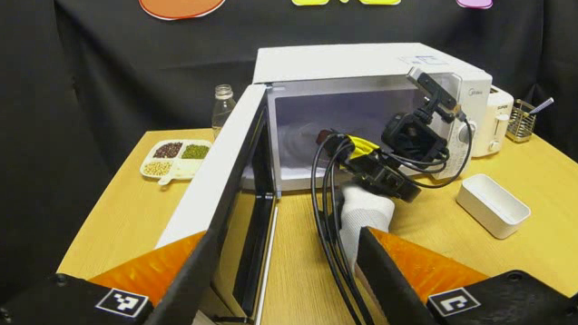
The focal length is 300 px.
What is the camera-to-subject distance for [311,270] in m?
0.39

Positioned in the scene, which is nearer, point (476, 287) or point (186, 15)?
point (476, 287)

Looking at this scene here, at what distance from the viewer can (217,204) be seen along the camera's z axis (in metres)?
0.18

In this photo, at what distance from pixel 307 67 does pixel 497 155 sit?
0.52 m

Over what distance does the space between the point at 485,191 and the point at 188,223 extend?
0.53 meters

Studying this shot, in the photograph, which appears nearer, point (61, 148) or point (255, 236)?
point (255, 236)

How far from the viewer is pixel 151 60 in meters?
0.68

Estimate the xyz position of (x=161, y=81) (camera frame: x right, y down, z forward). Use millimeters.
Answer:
(-356, -240, 713)

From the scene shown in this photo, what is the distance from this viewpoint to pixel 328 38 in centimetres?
74.3

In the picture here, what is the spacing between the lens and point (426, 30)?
2.438ft

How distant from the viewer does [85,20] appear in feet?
1.84

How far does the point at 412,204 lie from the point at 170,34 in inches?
28.81

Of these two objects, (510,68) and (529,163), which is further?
(510,68)

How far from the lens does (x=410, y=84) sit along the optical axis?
40.2cm

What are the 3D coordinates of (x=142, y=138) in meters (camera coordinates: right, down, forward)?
(-0.400, -0.059, 0.717)

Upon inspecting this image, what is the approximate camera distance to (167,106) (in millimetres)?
757

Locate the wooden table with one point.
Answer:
[533,232]

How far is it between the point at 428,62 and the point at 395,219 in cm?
31.8
